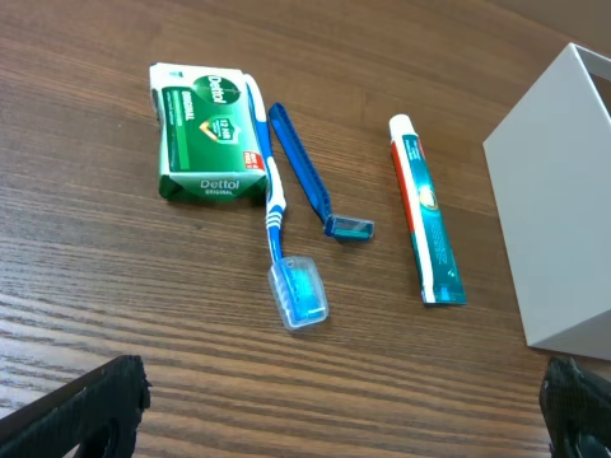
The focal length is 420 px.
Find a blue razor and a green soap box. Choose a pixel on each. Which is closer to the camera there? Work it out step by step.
Blue razor: at (346, 228), depth: about 24.6 cm
Green soap box: at (210, 166), depth: about 21.5 cm
Comparison: 21.5 < 24.6
Closer: green soap box
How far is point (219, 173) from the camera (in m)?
0.216
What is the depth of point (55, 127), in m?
0.226
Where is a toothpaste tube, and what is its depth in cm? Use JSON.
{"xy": [442, 288], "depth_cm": 24.7}
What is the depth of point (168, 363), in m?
0.183
